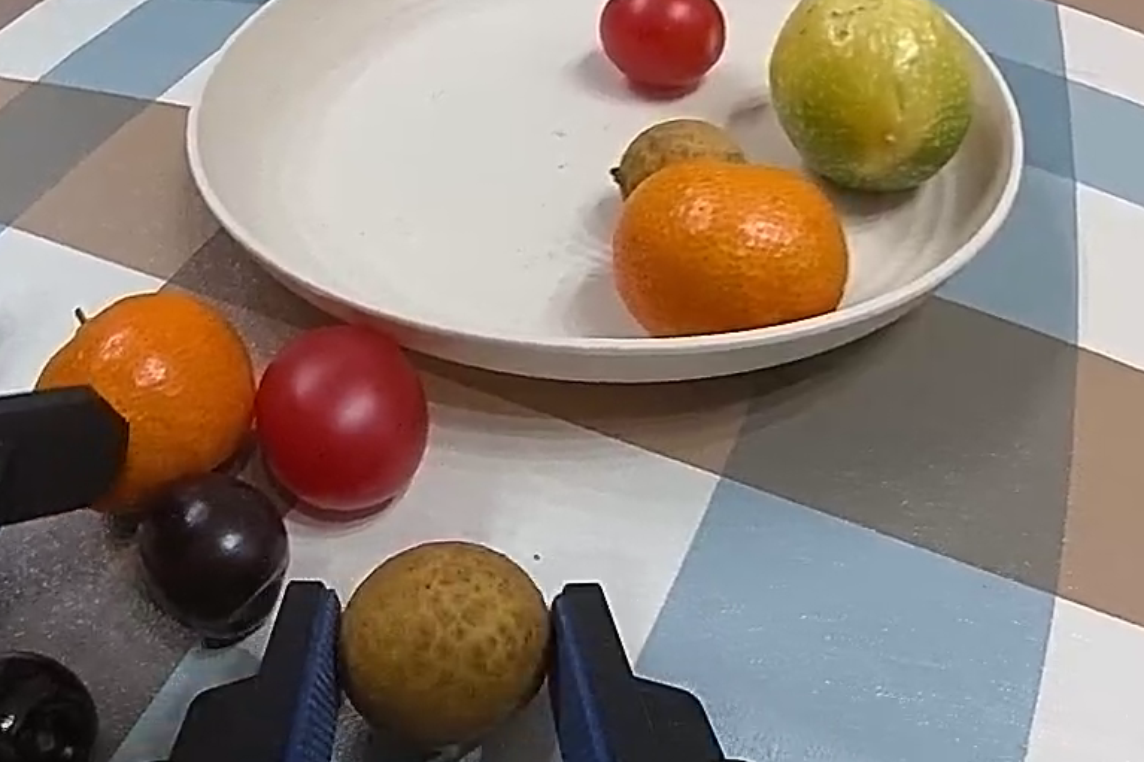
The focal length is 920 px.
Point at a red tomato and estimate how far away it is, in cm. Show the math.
Pixel: (343, 419)
Edges: (341, 325), (341, 512)
Size in pixels = 512 − 325 = 187 px
Actual size ≈ 3.0 cm
Distance from the camera = focal length × actual size ÷ size in pixels = 920 × 3.0 ÷ 187 = 14.8 cm
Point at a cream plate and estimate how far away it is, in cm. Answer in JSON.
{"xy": [410, 130], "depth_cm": 22.8}
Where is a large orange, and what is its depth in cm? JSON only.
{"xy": [716, 245], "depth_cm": 14.1}
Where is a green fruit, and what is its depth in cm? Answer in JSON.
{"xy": [865, 57], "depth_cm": 16.5}
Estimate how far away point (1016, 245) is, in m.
0.181
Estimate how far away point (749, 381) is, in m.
0.165
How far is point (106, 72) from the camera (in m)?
0.291
